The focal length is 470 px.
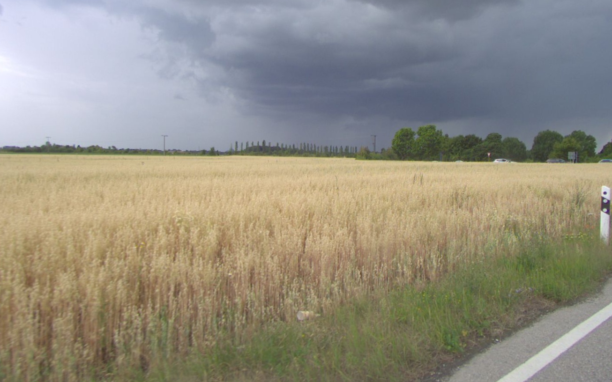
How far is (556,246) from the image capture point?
7.58m

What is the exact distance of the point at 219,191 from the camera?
7486 millimetres

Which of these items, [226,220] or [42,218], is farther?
[226,220]

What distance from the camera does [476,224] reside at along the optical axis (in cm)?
742

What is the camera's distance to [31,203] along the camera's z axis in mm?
5758

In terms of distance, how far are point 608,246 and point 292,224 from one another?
5.34m

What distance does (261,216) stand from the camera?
5862 millimetres

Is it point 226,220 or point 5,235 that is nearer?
point 5,235

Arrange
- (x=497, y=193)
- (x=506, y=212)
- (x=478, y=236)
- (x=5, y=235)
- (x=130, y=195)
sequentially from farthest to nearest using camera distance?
(x=497, y=193), (x=506, y=212), (x=478, y=236), (x=130, y=195), (x=5, y=235)

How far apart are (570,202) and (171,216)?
10746 millimetres

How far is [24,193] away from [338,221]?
4534mm

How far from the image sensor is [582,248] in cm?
724

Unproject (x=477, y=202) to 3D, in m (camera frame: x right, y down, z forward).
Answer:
(3.51, 0.23, 9.78)

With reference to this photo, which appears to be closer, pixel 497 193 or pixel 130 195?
pixel 130 195

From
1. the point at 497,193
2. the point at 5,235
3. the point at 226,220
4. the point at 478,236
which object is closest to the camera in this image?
the point at 5,235

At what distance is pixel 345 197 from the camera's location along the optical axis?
8109 mm

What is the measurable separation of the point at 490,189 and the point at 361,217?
5.30m

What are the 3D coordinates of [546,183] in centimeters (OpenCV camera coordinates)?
(584, -19, 1170)

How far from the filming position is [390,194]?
8580 mm

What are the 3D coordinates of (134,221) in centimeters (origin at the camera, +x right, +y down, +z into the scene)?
(-182, 31, 487)

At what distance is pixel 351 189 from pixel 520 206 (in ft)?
12.2

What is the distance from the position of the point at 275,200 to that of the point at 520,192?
702 cm

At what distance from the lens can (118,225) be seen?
476 cm
